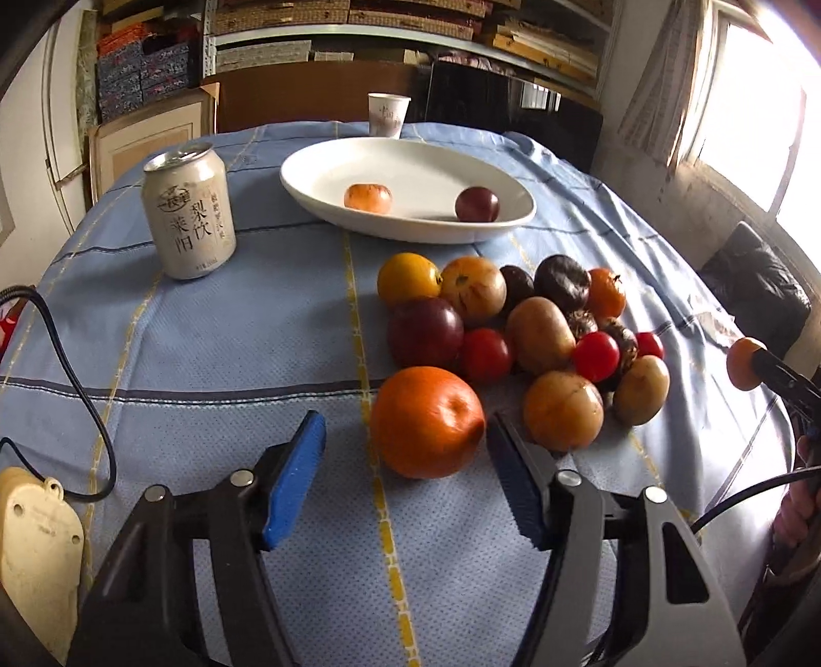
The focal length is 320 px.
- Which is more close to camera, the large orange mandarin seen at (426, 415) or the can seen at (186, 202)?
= large orange mandarin
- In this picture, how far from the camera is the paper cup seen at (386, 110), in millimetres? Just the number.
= 421
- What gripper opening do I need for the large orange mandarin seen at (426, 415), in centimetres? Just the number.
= 4.2
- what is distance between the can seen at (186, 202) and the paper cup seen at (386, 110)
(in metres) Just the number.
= 0.411
